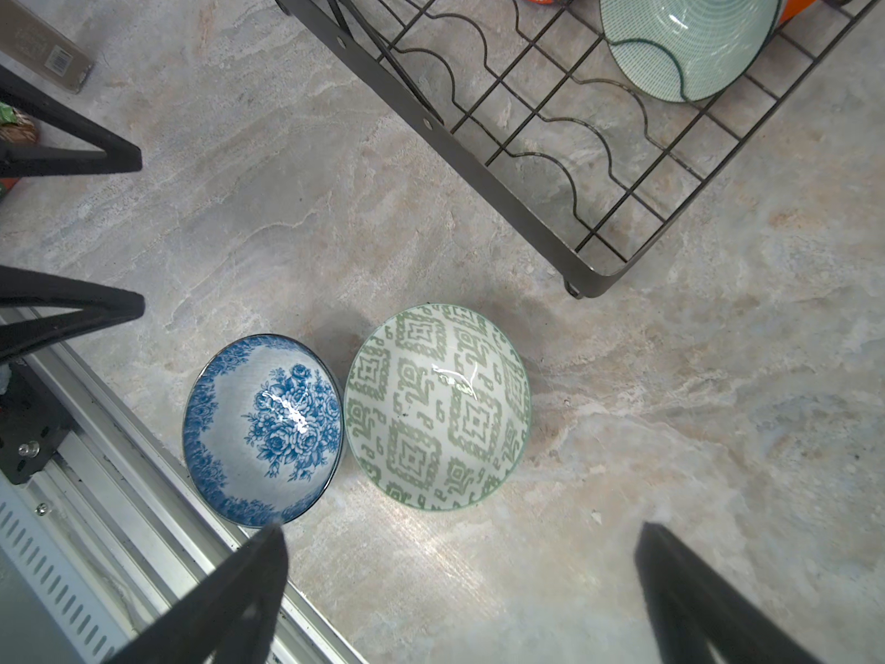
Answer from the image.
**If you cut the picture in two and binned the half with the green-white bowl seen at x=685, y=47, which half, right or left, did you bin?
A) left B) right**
B

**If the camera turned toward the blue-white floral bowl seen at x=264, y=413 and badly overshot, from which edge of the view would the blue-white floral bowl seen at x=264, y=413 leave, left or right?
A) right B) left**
A

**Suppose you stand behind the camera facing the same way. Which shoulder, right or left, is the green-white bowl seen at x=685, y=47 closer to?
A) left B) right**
B

